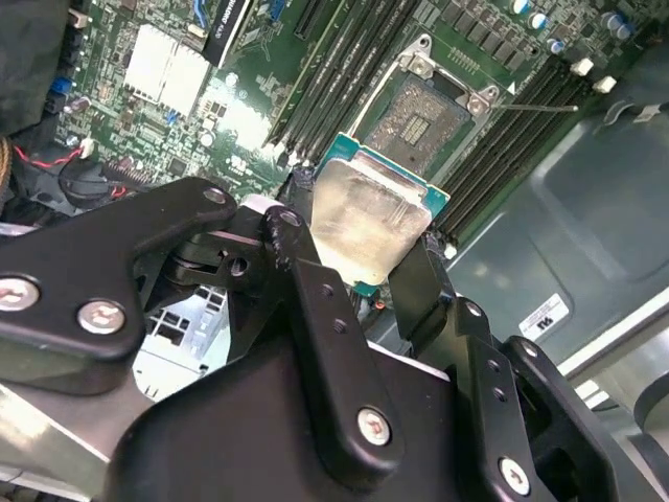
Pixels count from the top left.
Relative to the camera, the cpu @ x=367, y=214 sits at a depth of 143 mm.
From where the picture was taken, pixel x=580, y=67 is about 243 mm away.
From the lens, pixel x=464, y=215 is about 320 mm away.
The estimated depth of pixel x=137, y=176 from the camera is 309 mm.
From pixel x=464, y=215 to the cpu @ x=367, y=214 it is 199 mm.
From the lens, pixel x=557, y=201 is about 268 mm away.
The image puts pixel x=81, y=110 at a depth of 282 mm.
